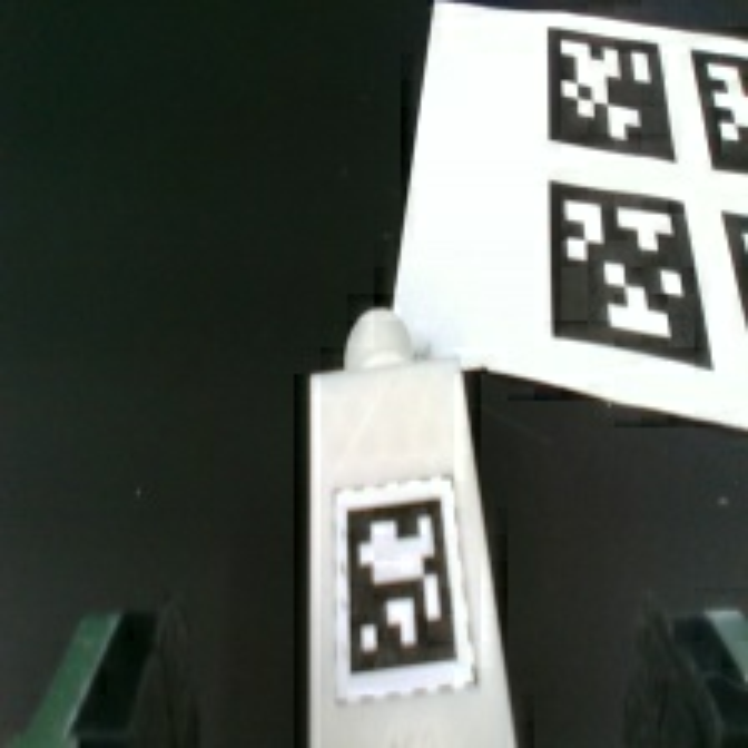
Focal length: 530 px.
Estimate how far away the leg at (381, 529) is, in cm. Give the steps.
Actual size ~ 3.5 cm
Endpoints: (308, 529), (485, 529)
Size in the image = 485 - 308 = 177 px
Depth = focal length * actual size / size in the image = 530 * 3.5 / 177 = 10.5 cm
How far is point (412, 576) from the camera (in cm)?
10.2
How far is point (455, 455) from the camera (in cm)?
11.2
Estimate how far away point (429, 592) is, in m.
0.10
